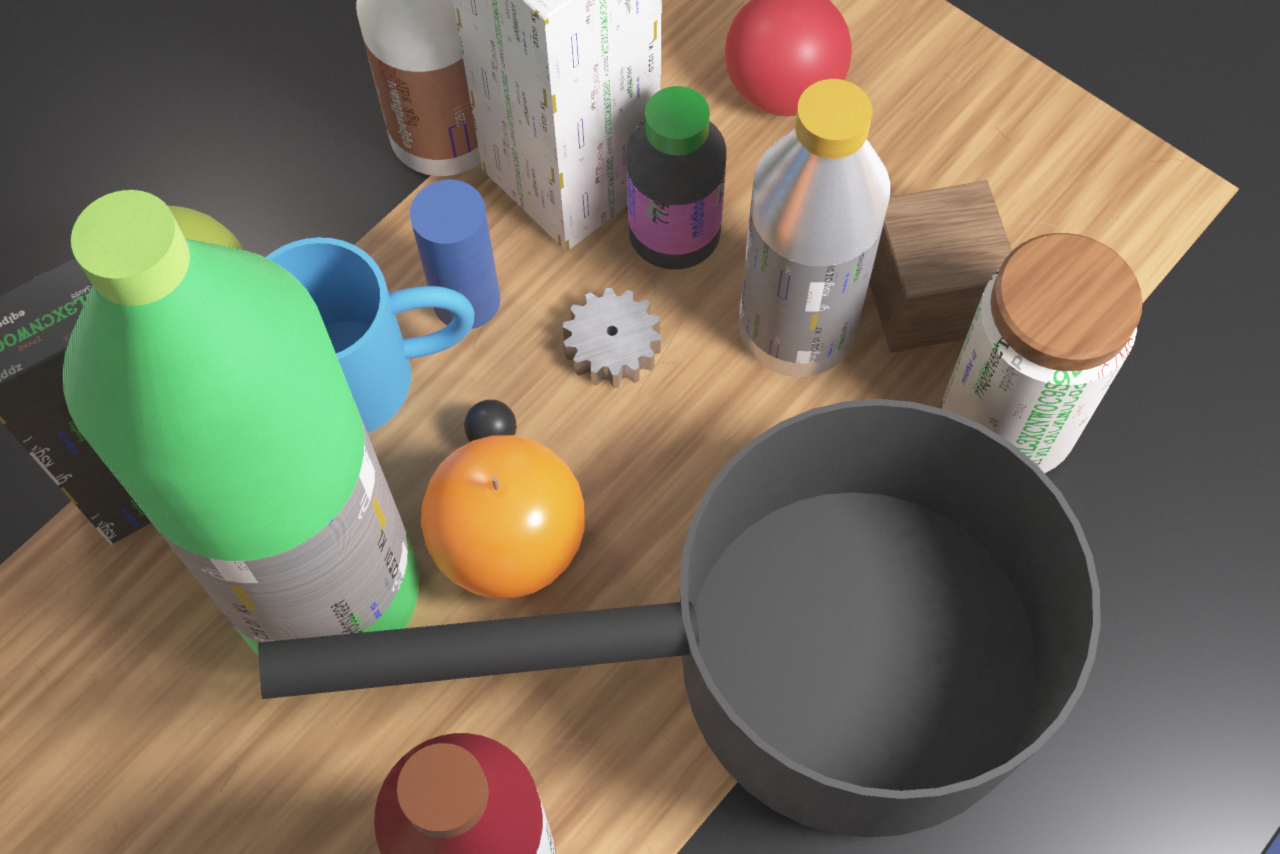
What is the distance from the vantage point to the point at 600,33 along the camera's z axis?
68.3cm

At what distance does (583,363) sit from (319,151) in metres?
0.199

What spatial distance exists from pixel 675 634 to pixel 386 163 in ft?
1.124

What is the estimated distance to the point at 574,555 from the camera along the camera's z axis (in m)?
0.710

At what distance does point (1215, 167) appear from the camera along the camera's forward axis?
0.833 m

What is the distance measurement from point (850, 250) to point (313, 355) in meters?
0.259

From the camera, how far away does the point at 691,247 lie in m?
0.790

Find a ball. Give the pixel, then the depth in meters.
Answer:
[489, 420], 0.744 meters

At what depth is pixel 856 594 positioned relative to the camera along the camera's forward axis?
28.67 inches

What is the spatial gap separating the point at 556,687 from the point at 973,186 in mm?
313

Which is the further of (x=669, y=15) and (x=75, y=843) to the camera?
(x=669, y=15)

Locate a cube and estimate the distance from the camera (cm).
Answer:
[936,263], 74.2 cm

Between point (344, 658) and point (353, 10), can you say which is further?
point (353, 10)

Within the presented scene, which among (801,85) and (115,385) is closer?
(115,385)

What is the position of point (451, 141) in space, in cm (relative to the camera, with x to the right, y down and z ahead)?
(-9.7, -14.7, 80.6)

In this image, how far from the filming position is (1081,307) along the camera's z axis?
651mm

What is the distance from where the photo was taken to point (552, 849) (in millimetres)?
650

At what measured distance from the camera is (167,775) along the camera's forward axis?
27.52 inches

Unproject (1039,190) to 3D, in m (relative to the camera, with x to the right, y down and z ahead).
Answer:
(0.211, -0.125, 0.826)
